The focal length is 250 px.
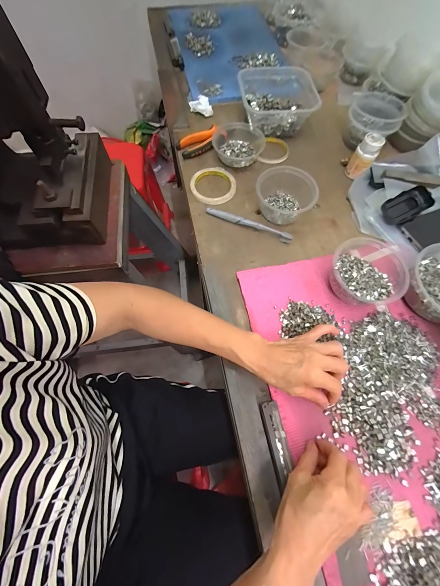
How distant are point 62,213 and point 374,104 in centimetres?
71.5

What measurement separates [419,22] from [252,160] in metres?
1.48

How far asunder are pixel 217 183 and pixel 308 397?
0.44 metres

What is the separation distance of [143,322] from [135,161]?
81.3 centimetres

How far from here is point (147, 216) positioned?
0.79m

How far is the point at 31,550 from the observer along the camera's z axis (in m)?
0.21

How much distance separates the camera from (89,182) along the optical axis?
486 millimetres

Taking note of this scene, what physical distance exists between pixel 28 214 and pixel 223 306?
375 mm

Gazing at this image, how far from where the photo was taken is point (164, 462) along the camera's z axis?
1.527 feet

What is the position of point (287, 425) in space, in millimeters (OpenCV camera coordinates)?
(97, 188, 350)

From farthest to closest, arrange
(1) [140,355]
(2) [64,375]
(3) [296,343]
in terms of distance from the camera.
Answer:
(1) [140,355] > (3) [296,343] > (2) [64,375]

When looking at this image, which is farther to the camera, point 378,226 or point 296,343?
point 378,226

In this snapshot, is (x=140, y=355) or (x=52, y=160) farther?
(x=140, y=355)

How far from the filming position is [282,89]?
2.157 ft

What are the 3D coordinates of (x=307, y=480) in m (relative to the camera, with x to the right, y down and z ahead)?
(0.099, 0.211, 0.278)

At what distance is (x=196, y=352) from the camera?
3.476 feet

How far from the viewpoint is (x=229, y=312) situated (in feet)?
1.39

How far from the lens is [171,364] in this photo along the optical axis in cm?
104.1

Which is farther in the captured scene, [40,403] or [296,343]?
[296,343]

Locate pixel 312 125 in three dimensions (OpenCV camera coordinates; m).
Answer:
(0.216, -0.391, 0.567)

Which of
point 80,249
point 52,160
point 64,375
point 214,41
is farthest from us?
point 214,41

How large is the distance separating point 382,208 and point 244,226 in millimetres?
278

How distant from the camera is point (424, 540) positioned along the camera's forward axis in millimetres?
300
